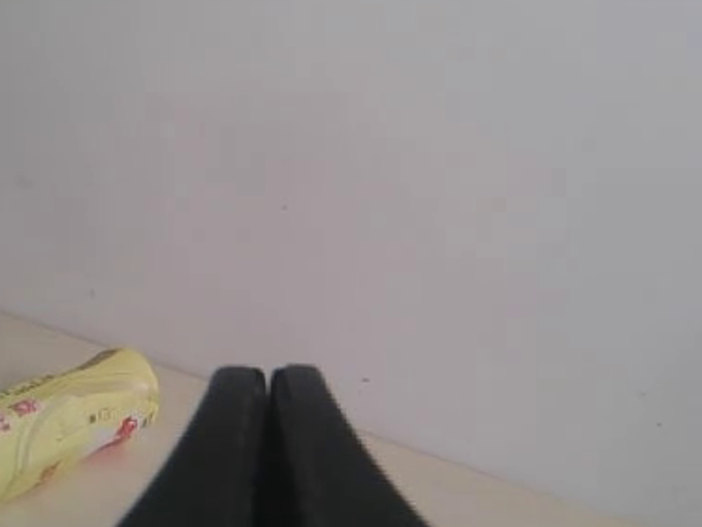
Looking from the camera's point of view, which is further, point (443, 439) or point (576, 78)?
point (443, 439)

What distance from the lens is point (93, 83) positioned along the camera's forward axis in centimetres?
74.0

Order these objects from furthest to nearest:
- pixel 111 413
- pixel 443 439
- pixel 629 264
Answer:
pixel 443 439
pixel 629 264
pixel 111 413

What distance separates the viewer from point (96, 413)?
0.614m

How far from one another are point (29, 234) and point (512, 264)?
413 mm

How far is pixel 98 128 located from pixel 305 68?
188 mm

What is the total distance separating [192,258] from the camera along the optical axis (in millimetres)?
768

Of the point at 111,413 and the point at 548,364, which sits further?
the point at 548,364

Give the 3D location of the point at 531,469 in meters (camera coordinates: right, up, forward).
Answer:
(0.137, -0.157, 0.755)

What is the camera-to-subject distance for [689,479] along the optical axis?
2.391 ft

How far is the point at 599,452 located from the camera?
0.739 meters

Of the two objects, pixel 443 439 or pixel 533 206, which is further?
pixel 443 439

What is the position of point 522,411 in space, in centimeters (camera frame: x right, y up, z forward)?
(12.9, -11.1, 74.2)

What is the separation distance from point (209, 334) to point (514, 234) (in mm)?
267

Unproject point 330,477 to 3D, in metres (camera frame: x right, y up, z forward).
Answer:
(-0.002, -0.020, 0.090)

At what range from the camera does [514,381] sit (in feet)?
2.417

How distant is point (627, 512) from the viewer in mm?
748

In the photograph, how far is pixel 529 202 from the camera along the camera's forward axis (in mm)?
691

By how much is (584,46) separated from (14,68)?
45.6 cm

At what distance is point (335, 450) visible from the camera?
0.095 m

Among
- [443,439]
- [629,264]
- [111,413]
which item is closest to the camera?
[111,413]

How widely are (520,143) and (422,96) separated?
0.078 m

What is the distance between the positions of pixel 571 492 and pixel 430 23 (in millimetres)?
373
